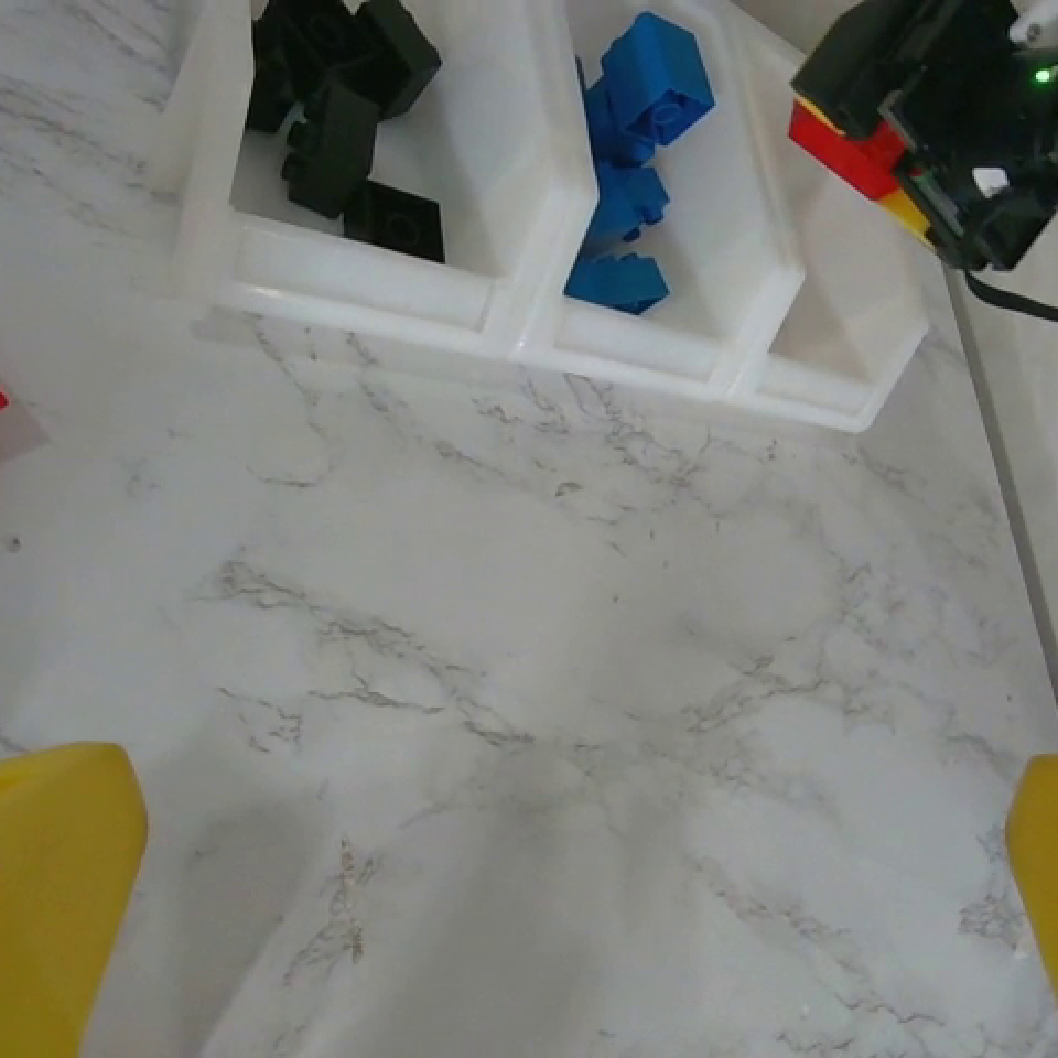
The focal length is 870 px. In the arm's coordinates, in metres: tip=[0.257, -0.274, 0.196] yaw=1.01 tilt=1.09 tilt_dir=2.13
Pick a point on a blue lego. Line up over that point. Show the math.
Blue lego: at (653, 71)
Spot straight below the gripper: (133, 846)
Offset right in the image ≈ 0.127 m
Offset up in the image ≈ 0.313 m
Image right, in the arm's axes = (cos(yaw), sin(yaw)) = (cos(1.01), sin(1.01)) = (0.532, 0.847)
Image up, in the arm's axes = (-sin(yaw), cos(yaw)) = (-0.847, 0.532)
Move = offset right × image right + offset up × image up = 0.127 × (0.532, 0.847) + 0.313 × (-0.847, 0.532) = (-0.198, 0.274) m
Target = tip + move = (0.257, -0.274) + (-0.198, 0.274) = (0.059, 0.000) m
Distance to move = √((-0.198)² + 0.274²) = 0.338 m
Lined up to begin with (within 0.02 m)? 0.338 ≥ 0.02, so no
